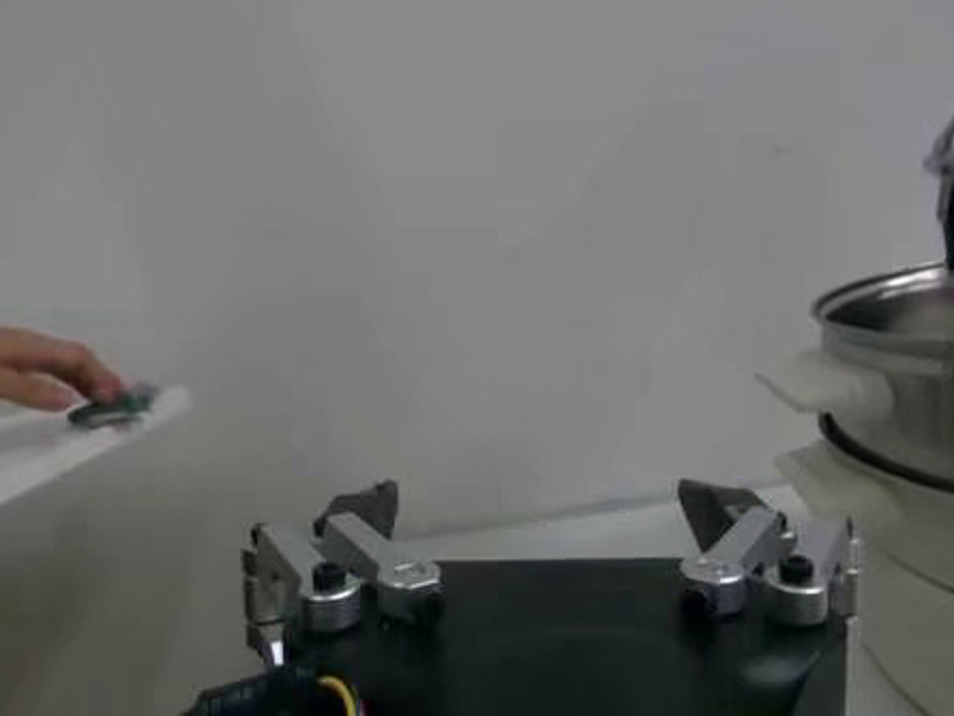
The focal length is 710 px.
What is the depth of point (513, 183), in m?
0.66
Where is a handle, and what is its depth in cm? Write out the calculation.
Location: (824, 386)
Edges: (757, 375), (890, 390)
Size in the image = √((890 − 757)² + (390 − 375)²) = 134 px
Physical size ≈ 7.0 cm
Distance from the camera = focal length × physical size ÷ size in the image = 710 × 7.0 ÷ 134 = 37.1 cm
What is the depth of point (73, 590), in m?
0.72
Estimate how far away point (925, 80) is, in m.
0.65
